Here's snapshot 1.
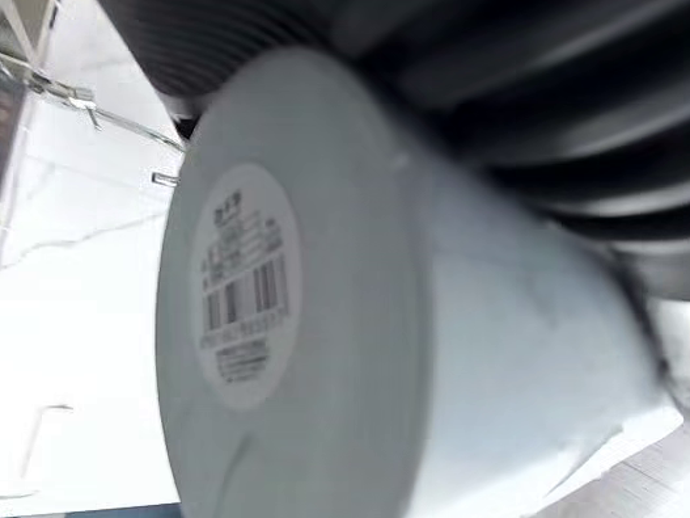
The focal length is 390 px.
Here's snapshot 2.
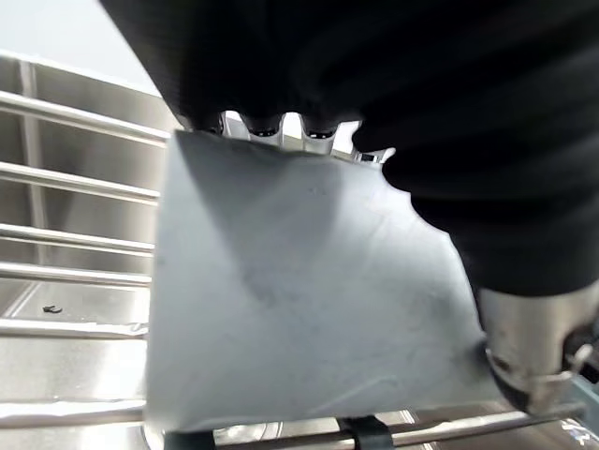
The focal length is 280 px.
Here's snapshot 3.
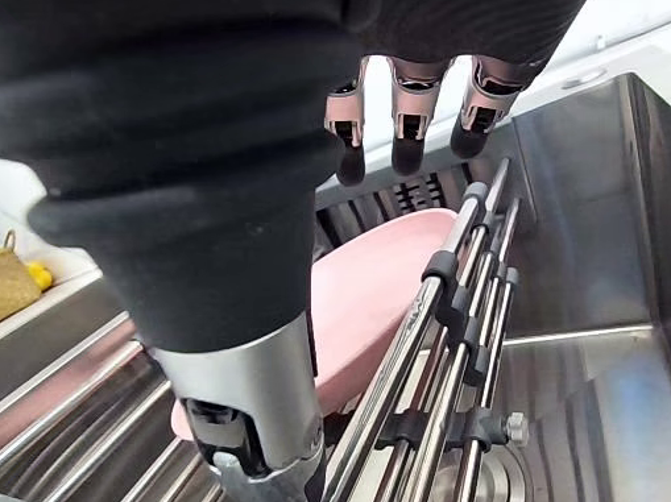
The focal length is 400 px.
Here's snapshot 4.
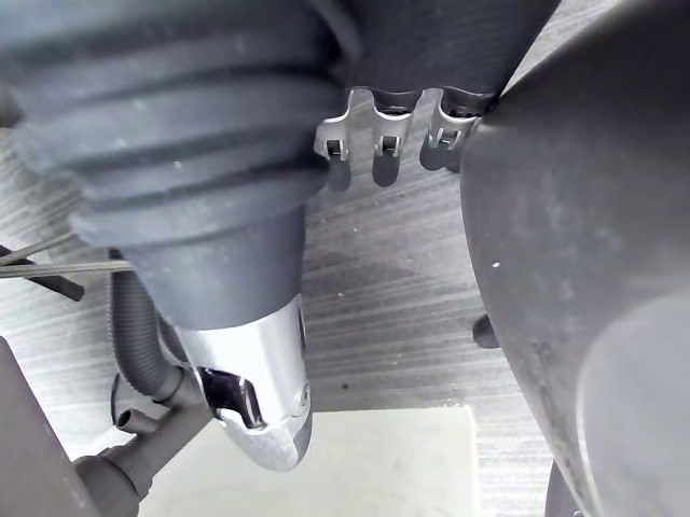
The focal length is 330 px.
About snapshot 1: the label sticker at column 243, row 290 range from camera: 0.074 meters
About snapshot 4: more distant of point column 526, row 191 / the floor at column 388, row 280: the floor at column 388, row 280
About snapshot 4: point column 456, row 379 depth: 0.605 meters
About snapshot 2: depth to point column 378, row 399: 0.077 meters
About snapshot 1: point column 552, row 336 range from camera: 0.062 meters
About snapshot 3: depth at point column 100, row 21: 0.040 meters
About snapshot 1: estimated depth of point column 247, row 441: 0.071 meters
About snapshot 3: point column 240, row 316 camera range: 0.058 meters
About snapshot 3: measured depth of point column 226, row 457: 0.071 meters
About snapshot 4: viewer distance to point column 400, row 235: 0.580 meters
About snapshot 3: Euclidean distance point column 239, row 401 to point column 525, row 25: 0.087 meters
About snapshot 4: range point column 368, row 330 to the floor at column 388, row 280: 0.109 meters
